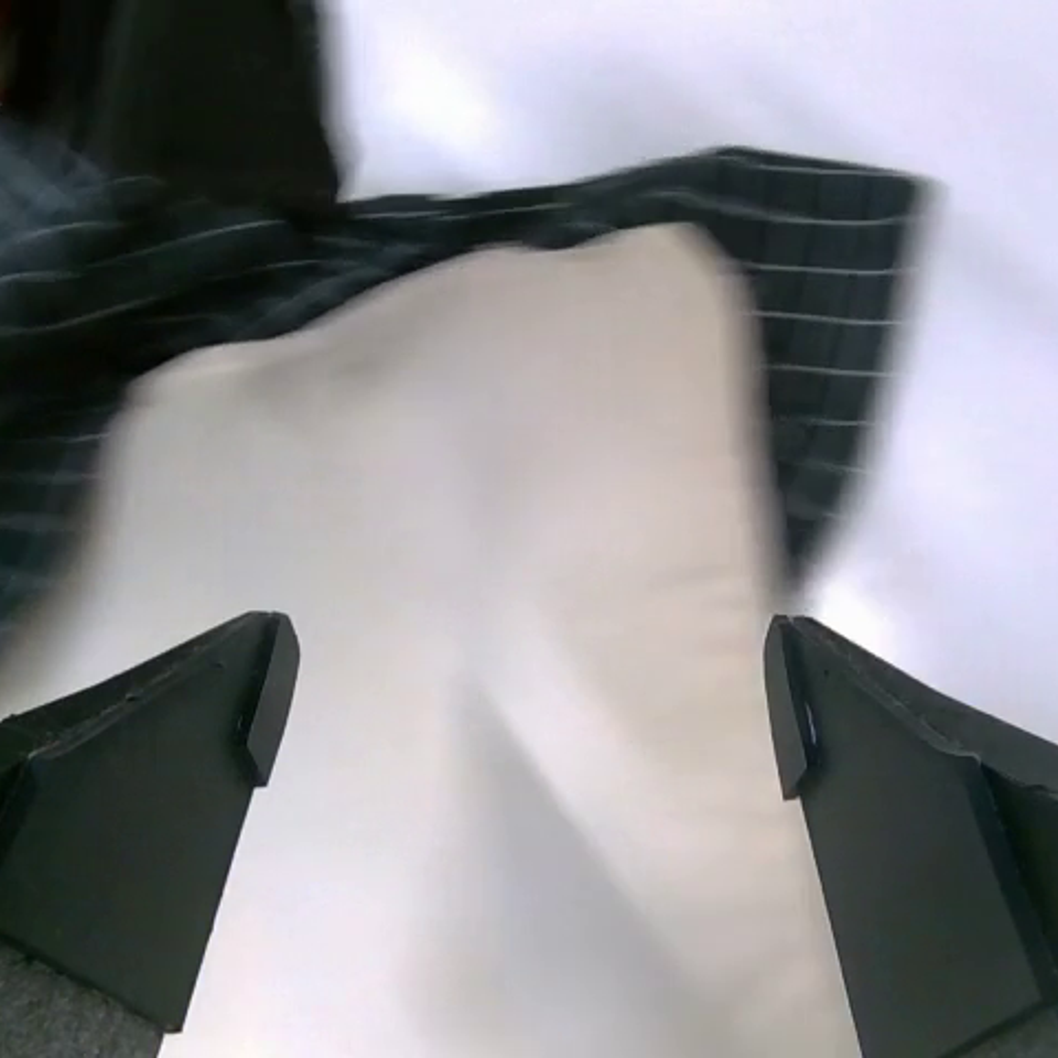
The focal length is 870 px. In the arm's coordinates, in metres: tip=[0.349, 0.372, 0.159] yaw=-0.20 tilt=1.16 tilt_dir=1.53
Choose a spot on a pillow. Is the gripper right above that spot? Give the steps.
Pillow: at (600, 891)
Spot straight below the gripper: (682, 684)
Gap right in the image: about -0.027 m
Gap up in the image: about -0.059 m
Image right, in the arm's axes = (cos(yaw), sin(yaw)) = (cos(-0.20), sin(-0.20)) = (0.980, -0.199)
Image up, in the arm's axes = (-sin(yaw), cos(yaw)) = (0.199, 0.980)
Move = gap right * image right + gap up * image up = -0.027 * (0.980, -0.199) + (-0.059) * (0.199, 0.980) = (-0.038, -0.052) m
Goal = tip + move = (0.349, 0.372) + (-0.038, -0.052) = (0.311, 0.320) m
Distance to move = sqrt((-0.038)^2 + (-0.052)^2) = 0.064 m
Lined up (within 0.02 m)? 0.064 >= 0.02, so no
